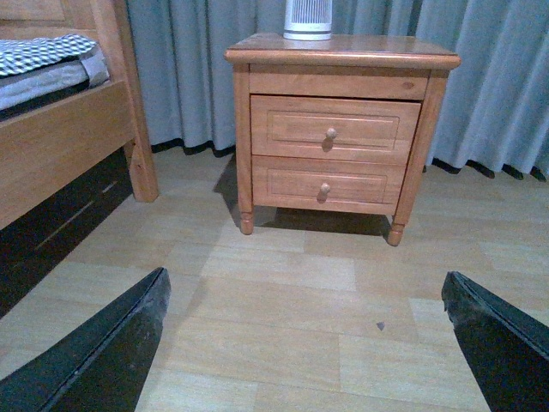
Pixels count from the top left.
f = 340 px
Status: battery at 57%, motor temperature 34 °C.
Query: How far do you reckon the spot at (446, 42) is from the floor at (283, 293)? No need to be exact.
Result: 869 millimetres
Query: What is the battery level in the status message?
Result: The battery level is 57%.
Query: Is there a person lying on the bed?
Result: No, nobody is visible.
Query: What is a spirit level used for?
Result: A spirit level is used to check whether a surface is perfectly horizontal or vertical.
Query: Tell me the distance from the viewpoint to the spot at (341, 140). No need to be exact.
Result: 781 millimetres
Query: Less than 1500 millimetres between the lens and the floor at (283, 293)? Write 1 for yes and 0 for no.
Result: 1
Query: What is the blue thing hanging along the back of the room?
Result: A curtain.
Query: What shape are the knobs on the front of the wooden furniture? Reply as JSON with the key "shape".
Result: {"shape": "round"}
